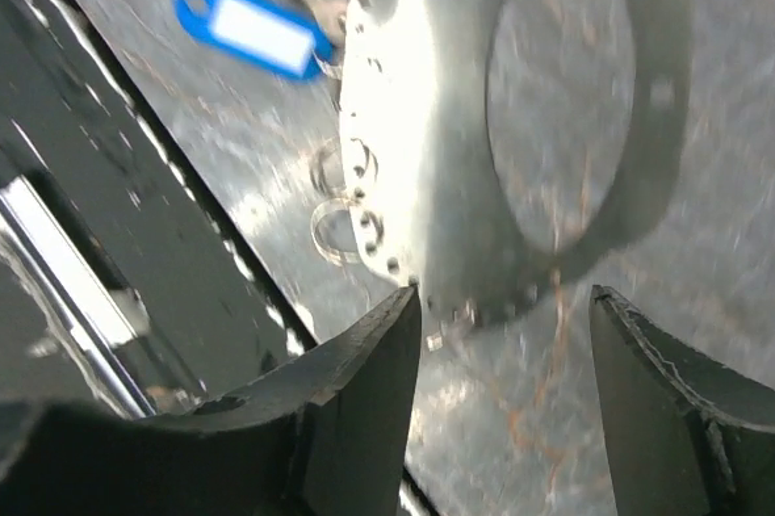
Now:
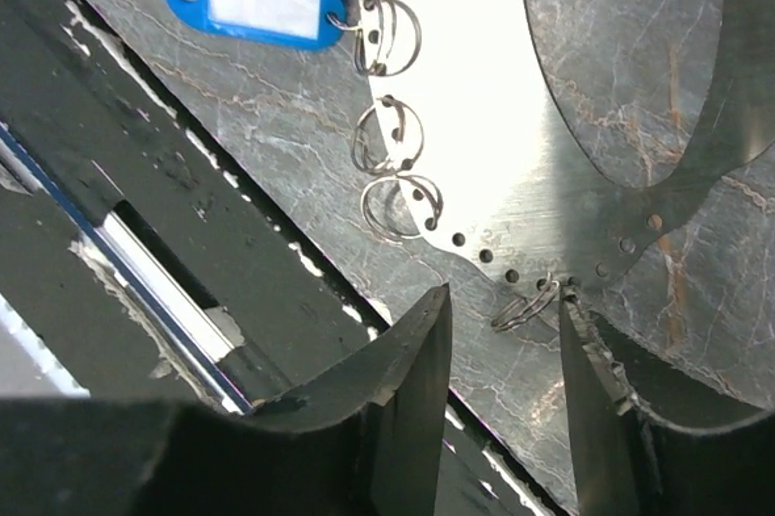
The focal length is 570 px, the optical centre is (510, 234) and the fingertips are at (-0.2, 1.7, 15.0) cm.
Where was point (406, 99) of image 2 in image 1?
[371, 144]
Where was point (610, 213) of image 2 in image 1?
[522, 266]
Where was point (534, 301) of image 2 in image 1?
[447, 327]
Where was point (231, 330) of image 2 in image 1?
[138, 316]
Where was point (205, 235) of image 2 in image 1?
[133, 220]
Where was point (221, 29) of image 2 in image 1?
[211, 41]
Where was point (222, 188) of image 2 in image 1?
[165, 179]
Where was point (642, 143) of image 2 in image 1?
[555, 216]
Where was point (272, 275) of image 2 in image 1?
[198, 269]
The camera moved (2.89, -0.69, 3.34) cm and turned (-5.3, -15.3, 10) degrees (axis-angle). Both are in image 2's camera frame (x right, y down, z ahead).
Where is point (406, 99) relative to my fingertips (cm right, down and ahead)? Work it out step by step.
In image 1: (371, 144)
Lens distortion: small
Corrected for the turn = (371, 144) rotated by (5.3, 15.3, -10) degrees = (506, 105)
Disparity in x = 506 − 406 = 100 px
Pixels from centre = 506 − 510 = -4 px
Depth = (focal length × move right − pixels from centre × move ahead) ÷ disparity = (570 × 2.89 − (-4) × 3.34) ÷ 100 = (1647.3 − (-13.36)) ÷ 100 = 1660.66 ÷ 100 = 16.6 cm
Right of the camera = (x − centre x) × depth ÷ focal length = (406 − 510) × 16.6 ÷ 570 = -3.0 cm
Down from the camera = (y − centre y) × depth ÷ focal length = (99 − 234) × 16.6 ÷ 570 = -3.9 cm
Offset = (right, down, depth) − fingertips = (-3.0, -3.9, 16.6) − (-0.2, 1.7, 15.0) = (-2.8, -5.6, 1.6) cm
Between the fingers? no
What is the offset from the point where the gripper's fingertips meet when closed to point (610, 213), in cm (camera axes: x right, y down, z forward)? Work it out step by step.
In image 1: (522, 266)
Lens distortion: small
Corrected for the turn = (522, 266) rotated by (5.3, 15.3, -10) degrees = (679, 197)
Disparity in x = 679 − 610 = 69 px
Pixels from centre = 679 − 510 = 169 px
Depth = (focal length × move right − pixels from centre × move ahead) ÷ disparity = (570 × 2.89 − 169 × 3.34) ÷ 69 = (1647.3 − 564.46) ÷ 69 = 1082.84 ÷ 69 = 15.7 cm
Right of the camera = (x − centre x) × depth ÷ focal length = (610 − 510) × 15.7 ÷ 570 = 2.8 cm
Down from the camera = (y − centre y) × depth ÷ focal length = (213 − 234) × 15.7 ÷ 570 = -0.6 cm
Offset = (right, down, depth) − fingertips = (2.8, -0.6, 15.7) − (-0.2, 1.7, 15.0) = (3.0, -2.3, 0.7) cm
Between the fingers? no
